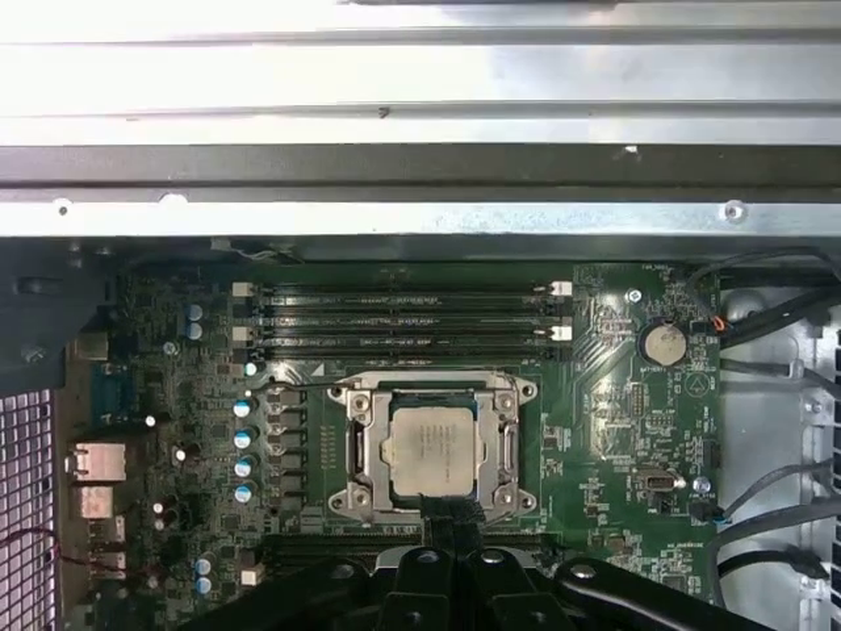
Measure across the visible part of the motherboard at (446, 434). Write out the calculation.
Real size ~ 30.8 cm
Edges: (73, 450), (716, 423)
Size in pixels = sqrt((716 - 73)**2 + (450 - 423)**2) = 644 px
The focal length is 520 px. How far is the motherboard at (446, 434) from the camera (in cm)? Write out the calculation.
Depth = focal length * real size / size in pixels = 520 * 30.8 / 644 = 24.9 cm
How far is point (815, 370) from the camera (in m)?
0.277
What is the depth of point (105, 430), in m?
0.248
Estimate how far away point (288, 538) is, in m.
0.261
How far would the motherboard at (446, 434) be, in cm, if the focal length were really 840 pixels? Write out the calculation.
Depth = focal length * real size / size in pixels = 840 * 30.8 / 644 = 40.2 cm
